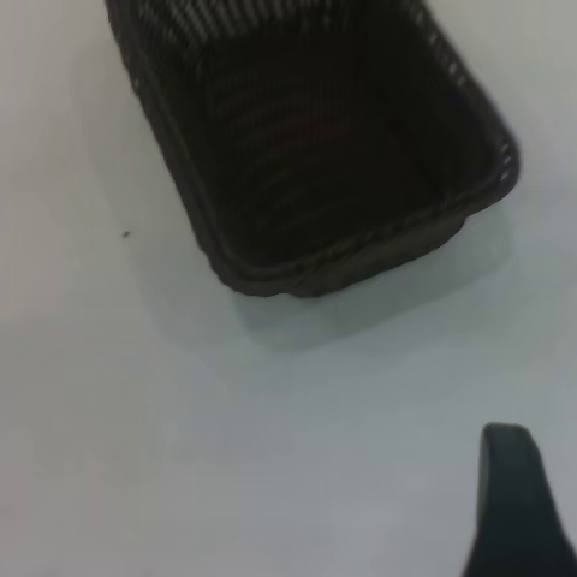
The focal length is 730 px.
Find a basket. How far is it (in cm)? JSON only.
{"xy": [331, 138], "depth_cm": 55.5}
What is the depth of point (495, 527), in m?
0.093
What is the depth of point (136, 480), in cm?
45.6
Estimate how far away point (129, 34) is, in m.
0.481
